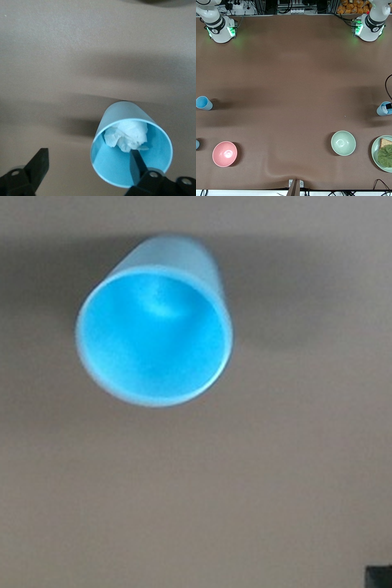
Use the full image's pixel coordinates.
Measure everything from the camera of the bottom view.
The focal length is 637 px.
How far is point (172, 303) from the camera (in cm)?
39.6
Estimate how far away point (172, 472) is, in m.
0.460
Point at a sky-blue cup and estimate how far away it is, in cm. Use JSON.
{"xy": [155, 344], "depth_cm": 37.8}
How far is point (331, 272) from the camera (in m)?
0.383
